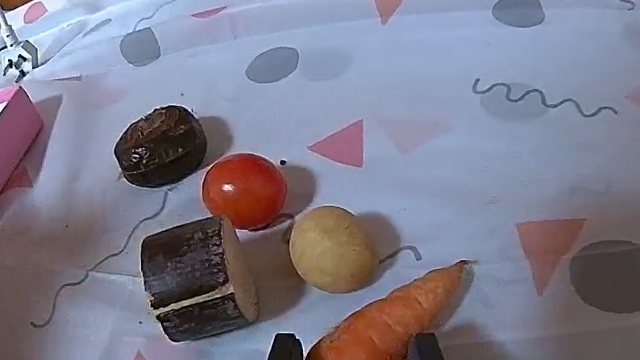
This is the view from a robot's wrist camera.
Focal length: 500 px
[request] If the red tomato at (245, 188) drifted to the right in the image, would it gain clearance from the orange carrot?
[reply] no
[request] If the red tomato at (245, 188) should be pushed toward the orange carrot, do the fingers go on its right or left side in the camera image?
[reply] left
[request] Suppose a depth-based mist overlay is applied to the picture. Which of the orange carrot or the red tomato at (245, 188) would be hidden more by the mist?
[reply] the red tomato
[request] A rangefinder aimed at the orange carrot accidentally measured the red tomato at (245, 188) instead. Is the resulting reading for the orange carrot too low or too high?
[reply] too high
